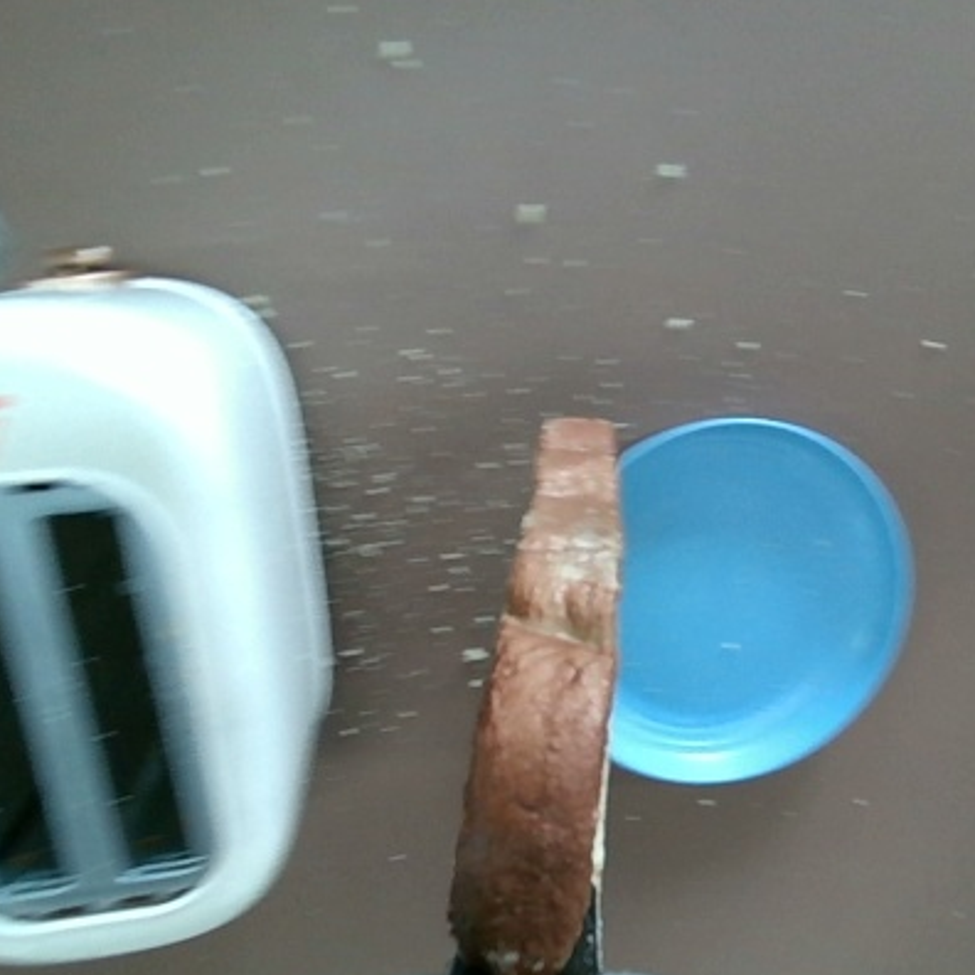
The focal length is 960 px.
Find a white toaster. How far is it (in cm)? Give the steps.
Location: (67, 643)
Opposite edges: (14, 292), (103, 953)
Apparent size = √((103 − 14)² + (953 − 292)²) = 667 px
True size ≈ 21.7 cm
Distance = focal length × true size ÷ apparent size = 960 × 21.7 ÷ 667 = 31.2 cm
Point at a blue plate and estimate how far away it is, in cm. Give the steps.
Location: (766, 574)
Opposite edges: (757, 774), (771, 423)
Apparent size = √((771 − 757)² + (774 − 423)²) = 351 px
True size ≈ 19.0 cm
Distance = focal length × true size ÷ apparent size = 960 × 19.0 ÷ 351 = 52.0 cm
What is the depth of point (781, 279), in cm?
46.5
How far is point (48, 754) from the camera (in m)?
0.306
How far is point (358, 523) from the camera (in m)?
0.460
